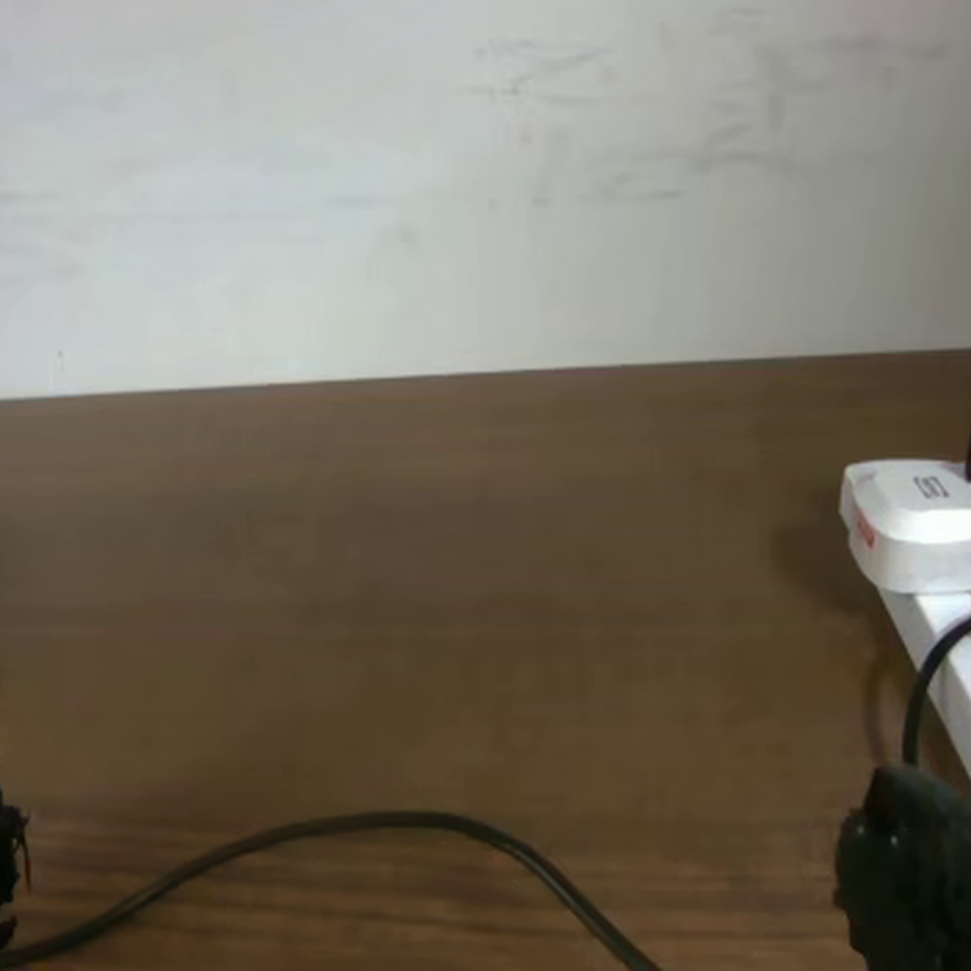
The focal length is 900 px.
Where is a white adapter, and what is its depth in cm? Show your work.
Location: (950, 533)
Edge pixels: (954, 464), (954, 591)
Span in pixels = 591 - 464 = 127 px
Real span ~ 5.0 cm
Depth = focal length * real span / span in pixels = 900 * 5.0 / 127 = 35.4 cm
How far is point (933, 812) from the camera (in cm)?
8.1
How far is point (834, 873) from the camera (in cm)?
26.9
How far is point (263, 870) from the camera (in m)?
0.289
